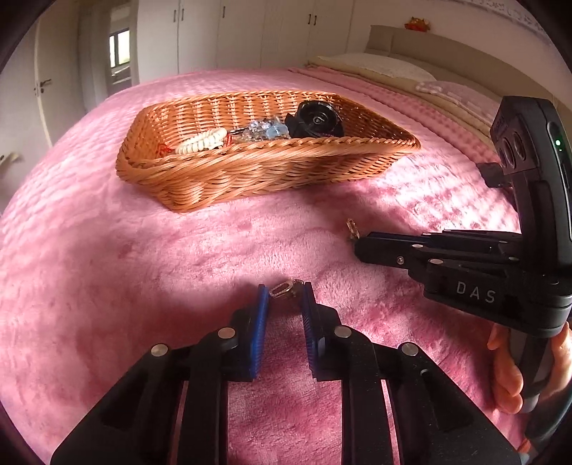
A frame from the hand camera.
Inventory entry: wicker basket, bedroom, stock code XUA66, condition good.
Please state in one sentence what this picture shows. The picture shows black grippers over a pink bedspread on which small gold-coloured items and a wicker basket of assorted objects are resting.
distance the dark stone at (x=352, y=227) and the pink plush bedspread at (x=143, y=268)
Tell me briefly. About 16.1 cm, straight-line.
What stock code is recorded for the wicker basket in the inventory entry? The recorded stock code is XUA66.
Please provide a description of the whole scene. A bed with a pink plush cover fills most of the view, with a woven basket of small items resting on it. Black gripper jaws reach in from the bottom edge, while a hand holds another black gripping device at the right. Pale cupboards, a doorway and the bed's headboard are visible in the background.
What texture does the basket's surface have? The basket has a woven wicker texture.
